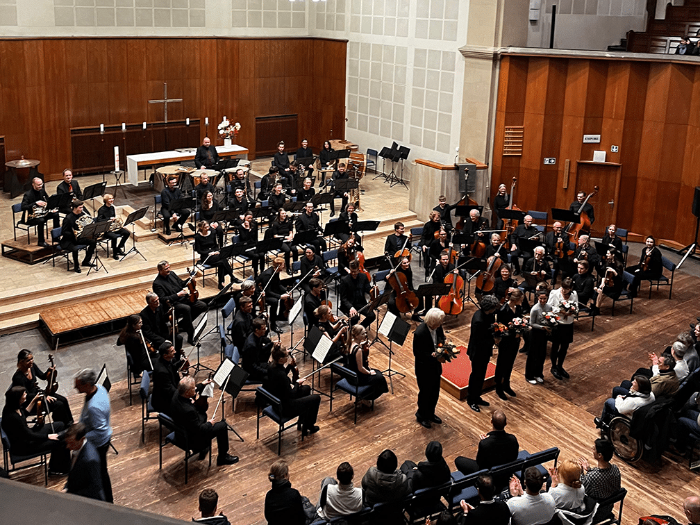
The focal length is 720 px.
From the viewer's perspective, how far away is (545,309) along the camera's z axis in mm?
10102

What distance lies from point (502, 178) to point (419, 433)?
10.1 meters

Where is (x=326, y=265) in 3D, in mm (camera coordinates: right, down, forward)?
(-430, 58, 13312)

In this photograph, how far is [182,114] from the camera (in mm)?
21438

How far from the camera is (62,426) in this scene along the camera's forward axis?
8008mm

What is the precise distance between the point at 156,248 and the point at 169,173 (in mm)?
3031

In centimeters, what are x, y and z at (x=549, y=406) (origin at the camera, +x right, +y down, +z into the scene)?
(272, 196, 980)

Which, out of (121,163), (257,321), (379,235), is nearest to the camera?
(257,321)

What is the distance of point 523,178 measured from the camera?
58.0 ft

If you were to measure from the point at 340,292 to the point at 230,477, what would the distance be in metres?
4.02

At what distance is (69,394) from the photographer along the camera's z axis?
9.95m

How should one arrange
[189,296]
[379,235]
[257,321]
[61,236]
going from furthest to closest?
1. [379,235]
2. [61,236]
3. [189,296]
4. [257,321]

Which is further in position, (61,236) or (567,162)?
(567,162)

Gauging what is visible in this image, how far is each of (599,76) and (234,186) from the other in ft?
28.9

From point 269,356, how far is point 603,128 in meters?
11.1

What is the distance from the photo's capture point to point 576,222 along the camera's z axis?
14398mm

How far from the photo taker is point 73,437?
6004mm

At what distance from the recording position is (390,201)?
1891cm

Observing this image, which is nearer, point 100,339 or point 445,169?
point 100,339

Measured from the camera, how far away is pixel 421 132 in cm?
1980

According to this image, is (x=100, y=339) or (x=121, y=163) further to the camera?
(x=121, y=163)

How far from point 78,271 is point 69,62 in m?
8.39

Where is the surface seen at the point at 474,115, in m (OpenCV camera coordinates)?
(3.09, -3.64, 17.83)
